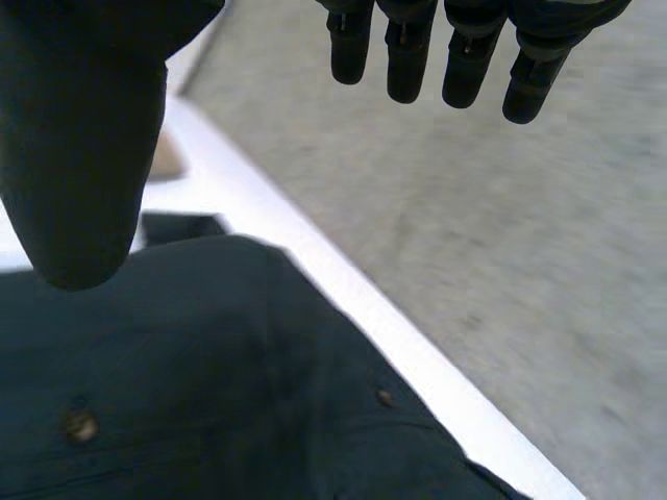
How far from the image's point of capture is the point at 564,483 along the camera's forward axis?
55.9 cm

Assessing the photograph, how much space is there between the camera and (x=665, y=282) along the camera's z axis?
0.511m

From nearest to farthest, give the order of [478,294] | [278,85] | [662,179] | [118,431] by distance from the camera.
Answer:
[118,431]
[662,179]
[478,294]
[278,85]

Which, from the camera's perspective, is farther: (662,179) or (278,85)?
(278,85)

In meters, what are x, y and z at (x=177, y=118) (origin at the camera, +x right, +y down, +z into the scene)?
(-0.301, -0.255, 0.811)

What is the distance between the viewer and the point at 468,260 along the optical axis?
2.073 ft

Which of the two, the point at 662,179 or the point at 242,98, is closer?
the point at 662,179

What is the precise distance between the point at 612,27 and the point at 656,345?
41.4cm

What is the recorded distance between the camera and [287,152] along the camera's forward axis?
0.797m

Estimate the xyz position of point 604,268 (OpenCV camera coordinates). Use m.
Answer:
(0.367, 0.029, 0.543)

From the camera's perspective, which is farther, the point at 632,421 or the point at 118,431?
the point at 632,421

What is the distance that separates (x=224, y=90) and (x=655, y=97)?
2.435 feet

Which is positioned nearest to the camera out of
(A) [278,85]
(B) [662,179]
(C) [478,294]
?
(B) [662,179]

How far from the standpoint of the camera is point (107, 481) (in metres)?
0.182

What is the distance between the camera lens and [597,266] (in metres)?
0.547

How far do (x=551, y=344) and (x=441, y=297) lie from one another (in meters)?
0.167

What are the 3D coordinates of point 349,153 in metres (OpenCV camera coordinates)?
(0.035, -0.165, 0.729)

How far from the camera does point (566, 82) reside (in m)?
0.558

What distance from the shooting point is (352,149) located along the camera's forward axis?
726 mm

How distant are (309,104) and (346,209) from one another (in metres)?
0.215

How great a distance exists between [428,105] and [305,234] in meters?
0.293

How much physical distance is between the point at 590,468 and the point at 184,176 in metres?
0.719

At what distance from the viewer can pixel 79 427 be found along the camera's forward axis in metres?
0.191
